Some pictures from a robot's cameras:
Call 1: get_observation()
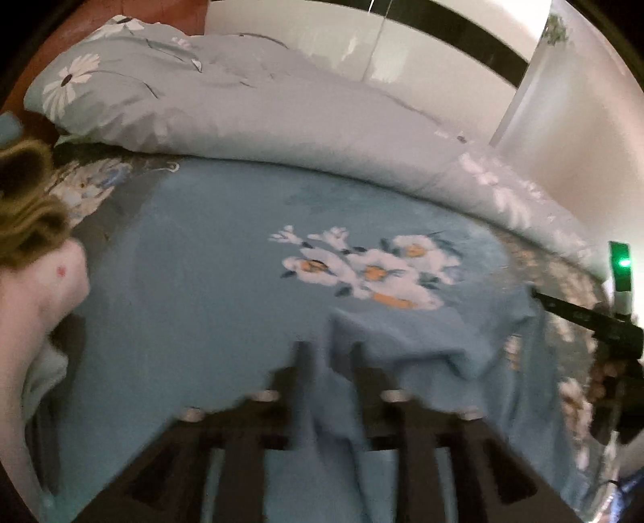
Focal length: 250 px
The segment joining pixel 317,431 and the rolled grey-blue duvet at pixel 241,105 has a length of 19.1 inches.
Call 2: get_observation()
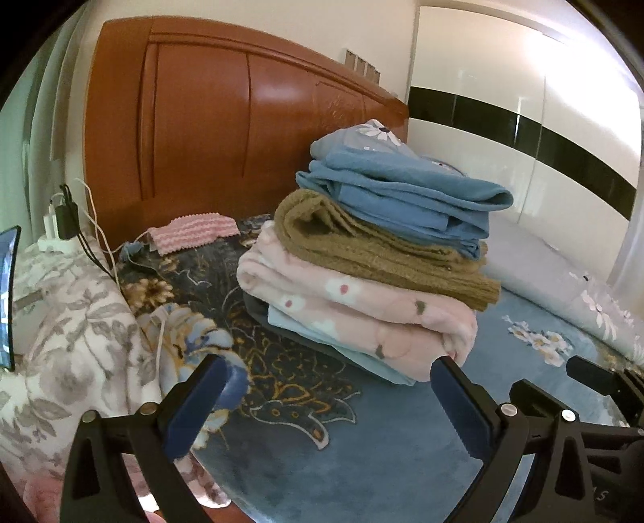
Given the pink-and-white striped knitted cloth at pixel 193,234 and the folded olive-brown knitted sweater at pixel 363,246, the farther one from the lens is the pink-and-white striped knitted cloth.
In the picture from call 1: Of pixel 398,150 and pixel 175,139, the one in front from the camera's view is pixel 175,139.
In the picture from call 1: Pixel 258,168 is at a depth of 13.0 inches.
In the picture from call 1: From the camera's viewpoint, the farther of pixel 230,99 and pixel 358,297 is pixel 230,99.
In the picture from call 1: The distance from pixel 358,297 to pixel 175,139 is 14.1 inches.
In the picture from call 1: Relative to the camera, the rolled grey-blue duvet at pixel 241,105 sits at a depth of 13.5 inches.
